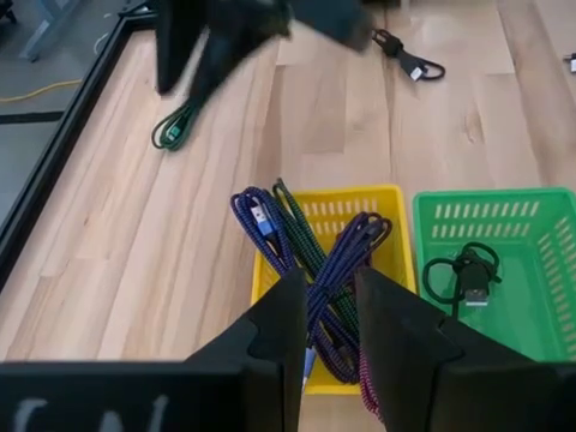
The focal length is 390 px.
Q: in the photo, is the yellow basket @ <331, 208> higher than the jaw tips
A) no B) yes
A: B
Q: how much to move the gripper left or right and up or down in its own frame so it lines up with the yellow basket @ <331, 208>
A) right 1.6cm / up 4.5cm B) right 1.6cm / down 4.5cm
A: B
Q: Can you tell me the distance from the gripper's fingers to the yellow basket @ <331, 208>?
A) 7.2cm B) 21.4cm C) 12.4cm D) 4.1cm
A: B
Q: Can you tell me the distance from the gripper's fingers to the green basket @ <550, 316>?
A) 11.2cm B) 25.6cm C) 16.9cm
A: B
